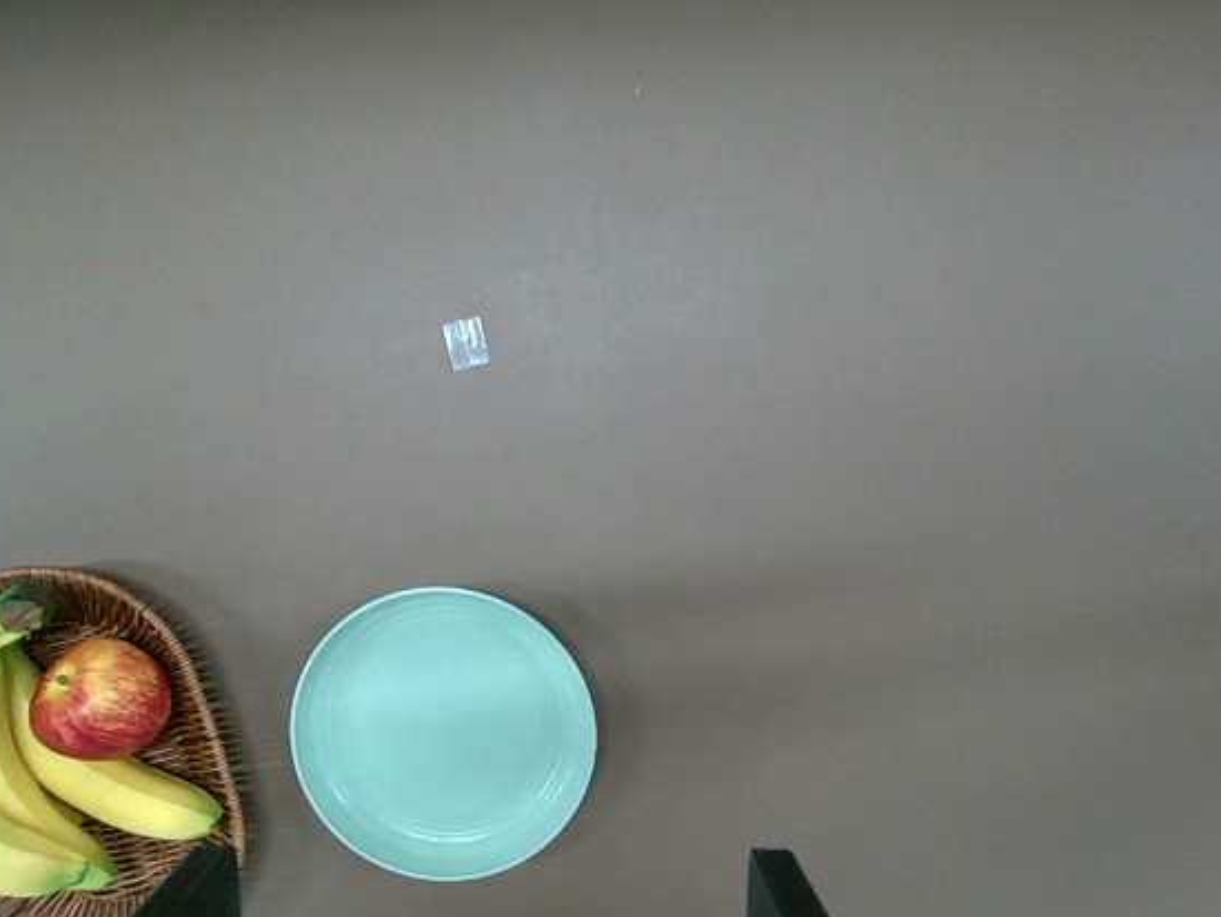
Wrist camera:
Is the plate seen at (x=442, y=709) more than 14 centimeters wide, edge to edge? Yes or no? Yes.
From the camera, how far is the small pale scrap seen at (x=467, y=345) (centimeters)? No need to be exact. 55 centimeters.
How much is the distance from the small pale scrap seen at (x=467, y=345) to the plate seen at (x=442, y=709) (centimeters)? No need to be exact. 24 centimeters.
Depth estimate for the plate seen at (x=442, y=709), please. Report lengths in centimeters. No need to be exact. 58 centimeters.
